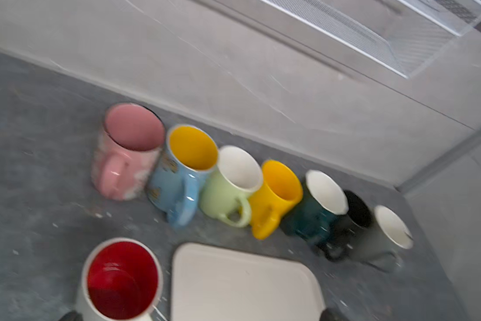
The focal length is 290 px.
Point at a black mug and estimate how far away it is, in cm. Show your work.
Location: (352, 223)
Endpoints: (330, 260), (362, 199)
Apparent size = √((362 - 330)² + (260 - 199)²) = 69 px
Physical size ≈ 13.2 cm
Distance = focal length · physical size / apparent size = 290 · 13.2 / 69 = 55.5 cm
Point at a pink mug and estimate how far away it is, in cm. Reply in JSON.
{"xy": [131, 138], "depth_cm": 45.1}
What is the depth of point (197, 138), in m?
0.466
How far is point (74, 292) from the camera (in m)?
0.356
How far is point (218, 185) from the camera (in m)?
0.457
